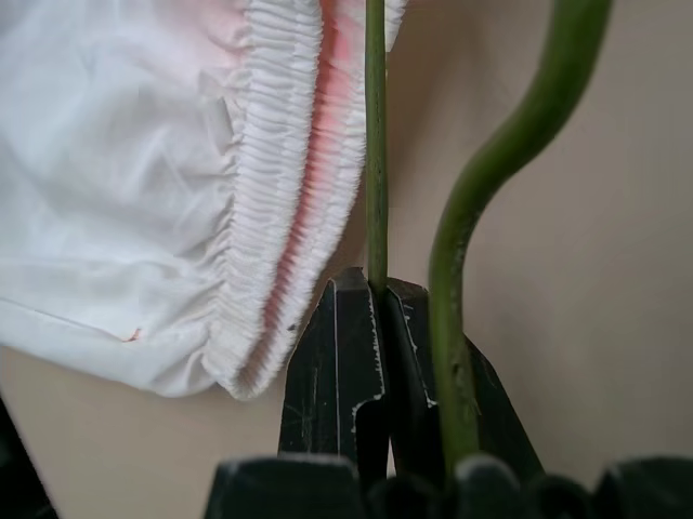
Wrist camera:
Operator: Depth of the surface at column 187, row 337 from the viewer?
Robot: 6.3 in
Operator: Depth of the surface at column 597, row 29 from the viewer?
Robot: 1.8 in
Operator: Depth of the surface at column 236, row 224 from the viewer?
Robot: 5.6 in
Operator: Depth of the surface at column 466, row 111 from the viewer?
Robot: 5.5 in
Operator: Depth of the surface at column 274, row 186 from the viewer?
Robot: 5.2 in
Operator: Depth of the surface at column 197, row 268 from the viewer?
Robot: 6.1 in
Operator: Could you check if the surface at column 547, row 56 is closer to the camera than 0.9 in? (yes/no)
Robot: no
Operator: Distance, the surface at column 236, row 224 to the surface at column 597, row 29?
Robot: 4.6 in
